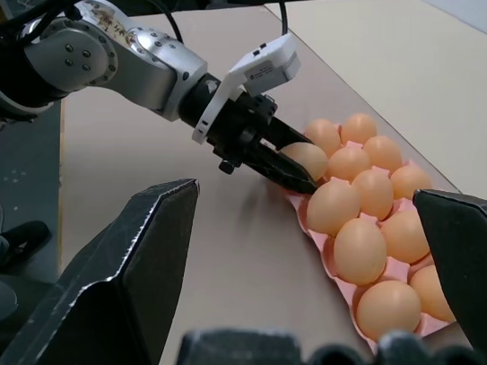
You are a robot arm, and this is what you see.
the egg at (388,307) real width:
3.1 centimetres.
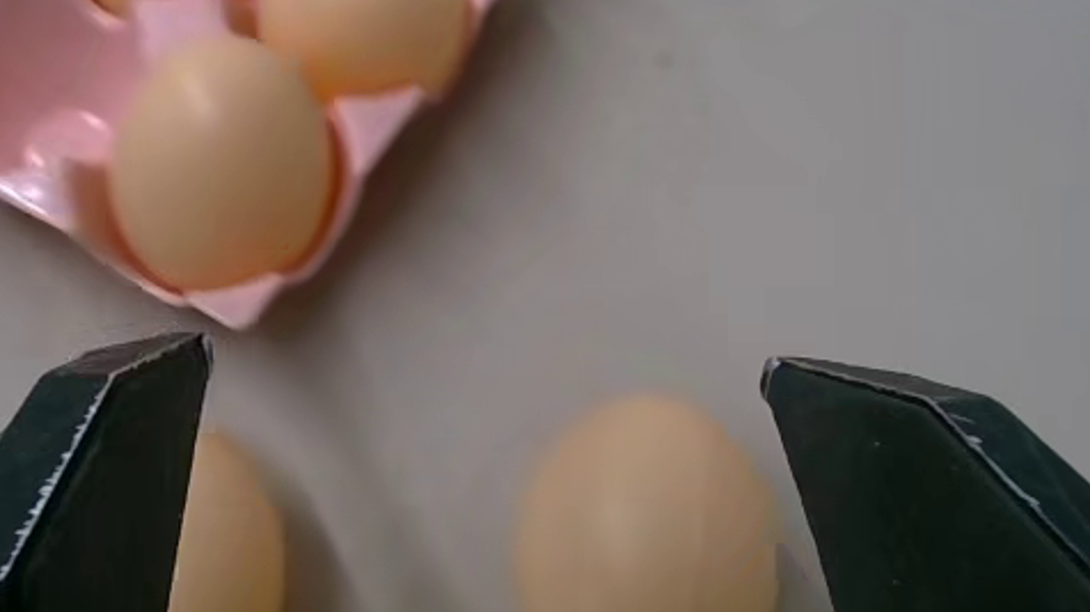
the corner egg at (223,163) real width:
4.0 centimetres.
